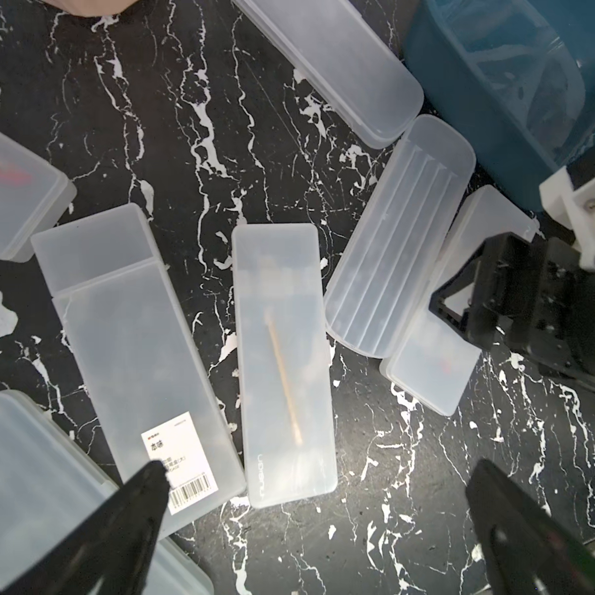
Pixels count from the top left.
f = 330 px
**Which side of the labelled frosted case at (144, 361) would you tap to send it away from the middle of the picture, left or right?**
right

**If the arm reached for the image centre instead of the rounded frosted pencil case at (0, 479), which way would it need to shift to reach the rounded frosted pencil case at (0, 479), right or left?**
left

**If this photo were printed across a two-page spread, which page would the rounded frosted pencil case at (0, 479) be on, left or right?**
left

